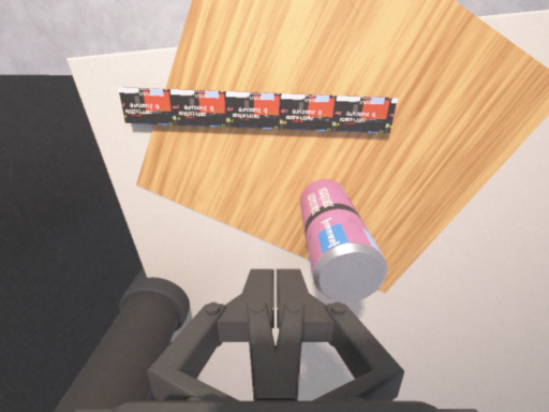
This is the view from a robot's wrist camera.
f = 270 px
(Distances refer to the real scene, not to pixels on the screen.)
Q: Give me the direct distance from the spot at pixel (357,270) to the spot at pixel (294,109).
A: 0.160 m
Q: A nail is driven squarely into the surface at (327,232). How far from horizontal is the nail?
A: 0°
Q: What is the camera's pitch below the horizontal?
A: 64°
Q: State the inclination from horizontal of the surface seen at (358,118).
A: 0°
